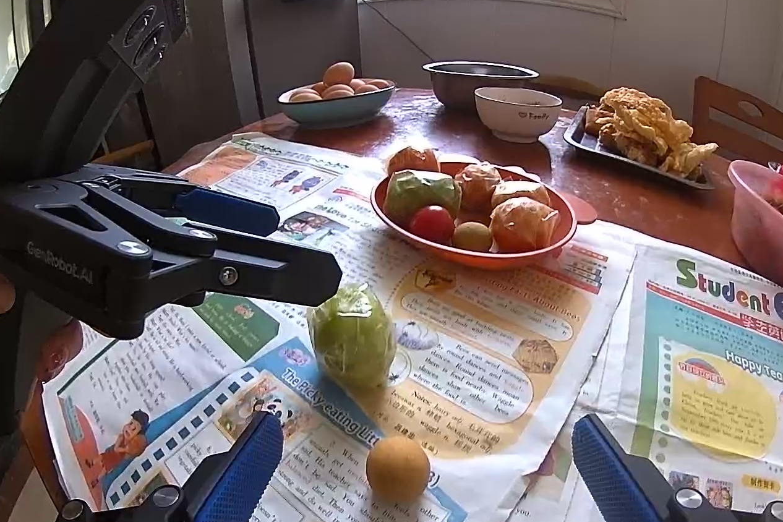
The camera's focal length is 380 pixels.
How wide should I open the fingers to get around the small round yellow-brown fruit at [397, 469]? 26 mm
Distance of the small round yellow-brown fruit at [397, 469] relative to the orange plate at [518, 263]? 142 mm
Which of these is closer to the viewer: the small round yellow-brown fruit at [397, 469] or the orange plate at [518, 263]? The small round yellow-brown fruit
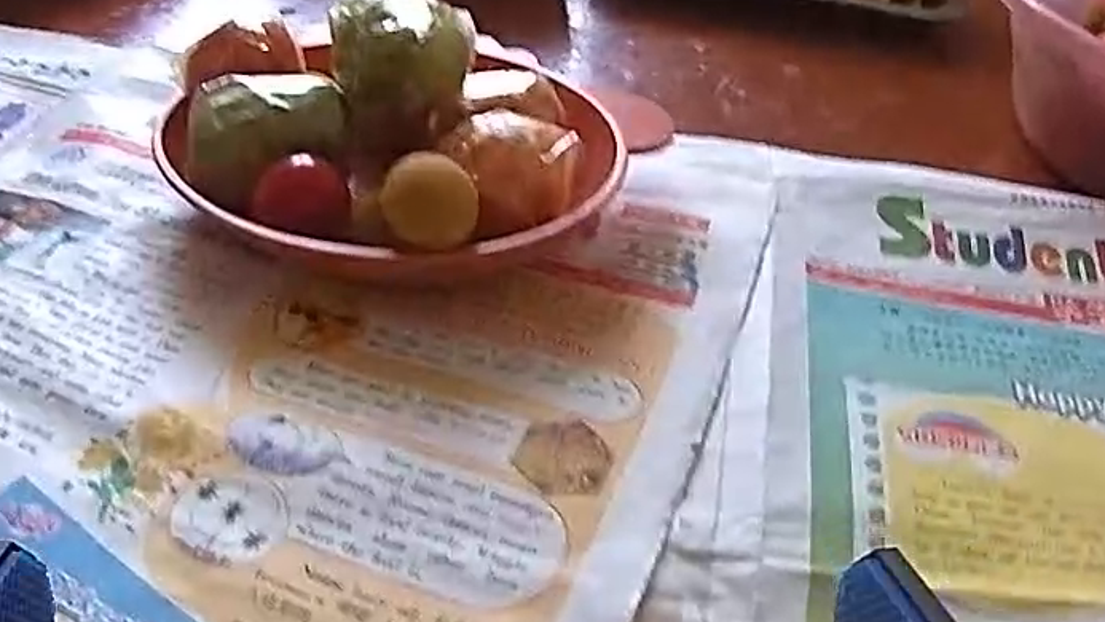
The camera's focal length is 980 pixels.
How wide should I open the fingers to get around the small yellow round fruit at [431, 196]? 27 mm
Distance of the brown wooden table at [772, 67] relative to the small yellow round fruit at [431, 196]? 236 mm
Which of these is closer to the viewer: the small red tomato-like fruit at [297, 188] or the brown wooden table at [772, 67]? The small red tomato-like fruit
